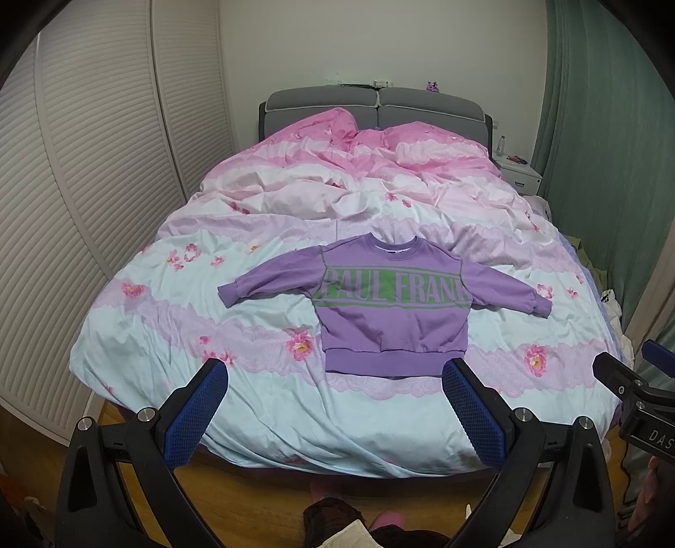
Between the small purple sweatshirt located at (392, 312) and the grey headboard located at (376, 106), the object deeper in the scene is the grey headboard.
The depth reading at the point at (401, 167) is 1048 mm.
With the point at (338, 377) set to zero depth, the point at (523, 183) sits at 1249 mm.
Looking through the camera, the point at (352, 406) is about 431 mm away.
